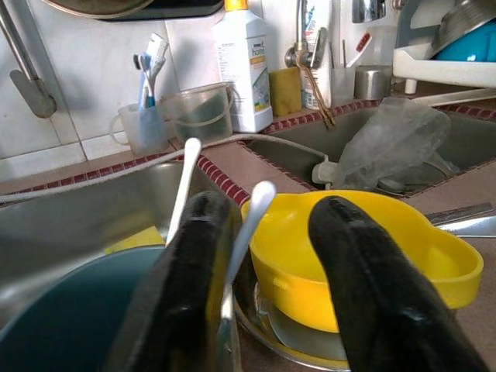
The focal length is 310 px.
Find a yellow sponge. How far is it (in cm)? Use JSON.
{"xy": [284, 80], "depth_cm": 64.9}
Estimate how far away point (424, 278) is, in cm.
6.4
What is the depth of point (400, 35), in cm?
70.6
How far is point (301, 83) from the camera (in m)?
0.690
